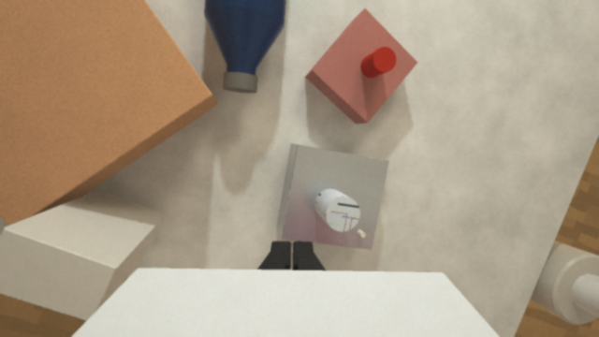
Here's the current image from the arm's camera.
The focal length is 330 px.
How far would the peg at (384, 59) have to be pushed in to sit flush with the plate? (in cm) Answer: ~3.0 cm.
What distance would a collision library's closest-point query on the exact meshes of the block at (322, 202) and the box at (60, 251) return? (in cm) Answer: ~11.1 cm.
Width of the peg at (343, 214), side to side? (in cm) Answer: ~2.9 cm.
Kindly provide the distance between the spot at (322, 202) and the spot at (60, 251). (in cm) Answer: ~18.6 cm.
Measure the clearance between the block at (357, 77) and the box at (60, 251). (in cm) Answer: ~19.5 cm.
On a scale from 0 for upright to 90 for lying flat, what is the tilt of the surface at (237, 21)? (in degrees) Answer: ~59 degrees.
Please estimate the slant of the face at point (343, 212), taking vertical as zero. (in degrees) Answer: ~90 degrees.
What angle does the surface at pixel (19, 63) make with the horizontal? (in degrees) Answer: ~0 degrees.
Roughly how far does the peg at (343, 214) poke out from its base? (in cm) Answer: ~4.1 cm.
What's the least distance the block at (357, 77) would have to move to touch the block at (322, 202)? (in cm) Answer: ~3.2 cm.
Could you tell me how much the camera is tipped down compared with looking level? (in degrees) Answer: ~78 degrees.
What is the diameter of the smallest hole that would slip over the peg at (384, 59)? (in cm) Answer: ~2.1 cm.
